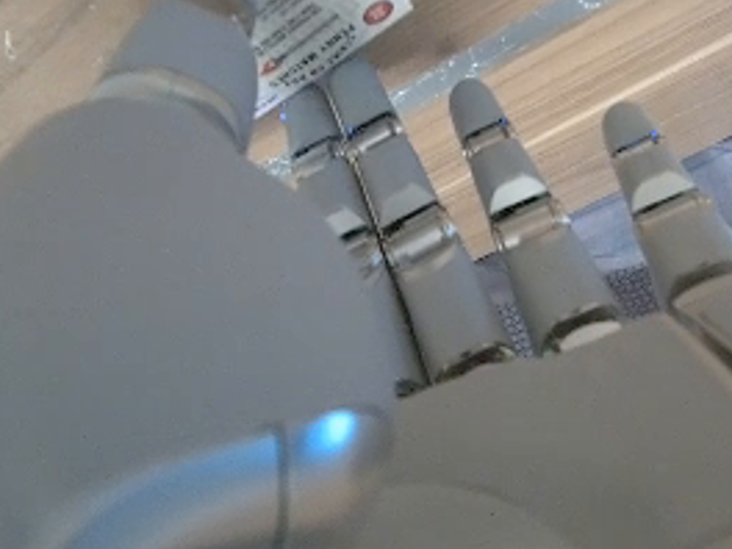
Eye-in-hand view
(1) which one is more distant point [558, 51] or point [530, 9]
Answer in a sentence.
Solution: That would be point [558, 51].
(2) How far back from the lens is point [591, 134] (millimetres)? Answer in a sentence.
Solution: That's 316 mm.
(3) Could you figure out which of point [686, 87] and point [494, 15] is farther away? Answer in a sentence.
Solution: It would be point [686, 87].
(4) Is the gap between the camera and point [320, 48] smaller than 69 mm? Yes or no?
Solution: no
